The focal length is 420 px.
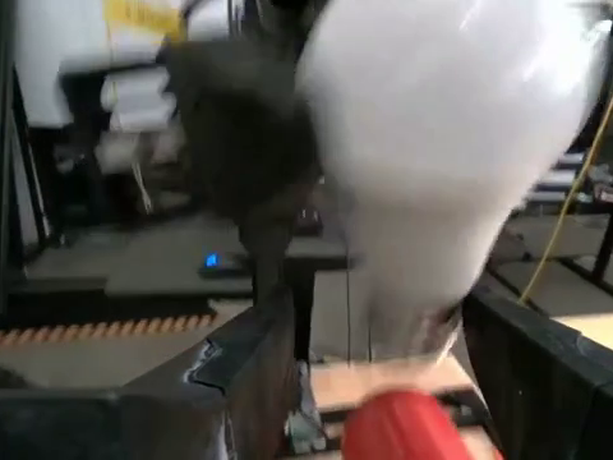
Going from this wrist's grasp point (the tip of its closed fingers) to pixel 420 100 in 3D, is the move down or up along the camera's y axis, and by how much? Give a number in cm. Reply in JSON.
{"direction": "up", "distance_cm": 4.1}

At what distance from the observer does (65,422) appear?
0.037 metres

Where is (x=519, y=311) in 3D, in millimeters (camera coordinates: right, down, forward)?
(44, 17, 82)

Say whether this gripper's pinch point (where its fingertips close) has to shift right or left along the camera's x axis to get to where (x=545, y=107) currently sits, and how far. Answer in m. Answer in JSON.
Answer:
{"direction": "right", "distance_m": 0.021}

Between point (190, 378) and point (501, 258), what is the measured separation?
347.6 cm

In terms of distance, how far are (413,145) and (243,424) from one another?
0.055 metres

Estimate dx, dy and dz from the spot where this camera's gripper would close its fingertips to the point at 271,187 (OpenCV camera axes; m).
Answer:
(-0.031, -0.033, 0.029)

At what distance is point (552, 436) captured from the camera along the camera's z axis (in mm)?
64

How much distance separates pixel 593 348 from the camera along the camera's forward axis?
0.215 ft

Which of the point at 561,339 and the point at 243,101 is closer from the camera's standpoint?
the point at 561,339

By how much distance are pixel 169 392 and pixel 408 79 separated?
0.062 m

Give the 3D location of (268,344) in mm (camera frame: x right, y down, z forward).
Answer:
(-7, 22, 79)

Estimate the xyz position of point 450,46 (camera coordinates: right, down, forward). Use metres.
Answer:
(0.024, -0.031, 0.067)

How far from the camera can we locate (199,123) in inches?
5.24

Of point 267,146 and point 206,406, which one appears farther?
point 267,146

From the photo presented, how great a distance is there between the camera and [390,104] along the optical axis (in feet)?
0.235

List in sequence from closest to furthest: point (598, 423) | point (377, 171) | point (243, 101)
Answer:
point (598, 423), point (377, 171), point (243, 101)

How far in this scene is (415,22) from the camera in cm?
6.8

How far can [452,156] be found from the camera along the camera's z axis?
7.1 centimetres

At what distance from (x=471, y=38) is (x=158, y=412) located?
0.231 ft

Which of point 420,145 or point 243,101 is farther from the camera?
point 243,101

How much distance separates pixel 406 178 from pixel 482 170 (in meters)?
0.013

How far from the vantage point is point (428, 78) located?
2.71 inches

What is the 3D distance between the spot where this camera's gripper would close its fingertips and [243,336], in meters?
0.045

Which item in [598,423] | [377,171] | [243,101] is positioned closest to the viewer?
[598,423]

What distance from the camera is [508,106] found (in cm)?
6.8
